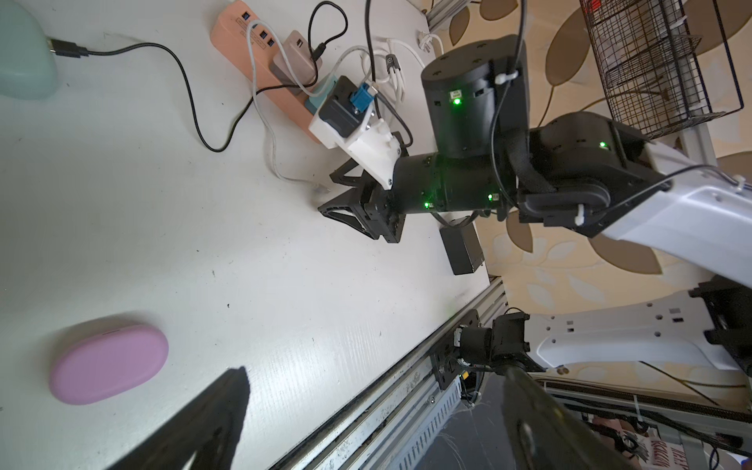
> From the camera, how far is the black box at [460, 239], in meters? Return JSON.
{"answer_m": 0.532}
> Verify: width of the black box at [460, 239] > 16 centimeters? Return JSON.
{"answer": false}
